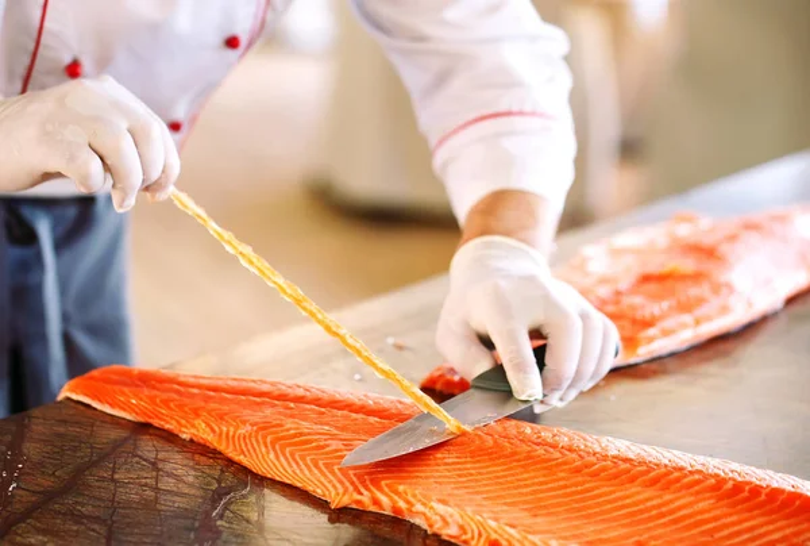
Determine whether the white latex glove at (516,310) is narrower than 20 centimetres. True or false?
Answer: true
